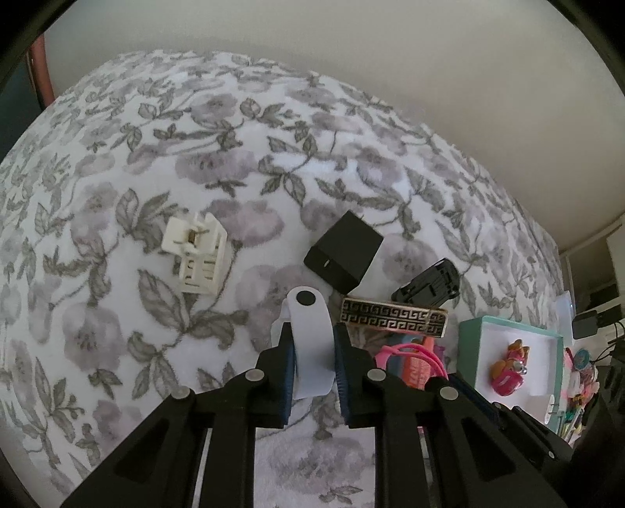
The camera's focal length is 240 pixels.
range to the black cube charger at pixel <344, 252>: 167 millimetres
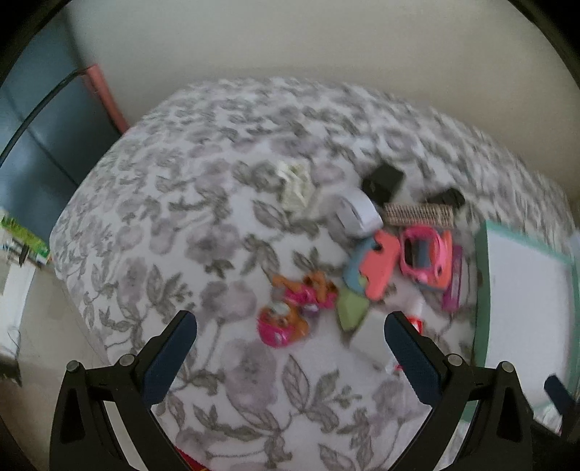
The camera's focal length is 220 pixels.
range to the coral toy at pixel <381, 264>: 198 millimetres
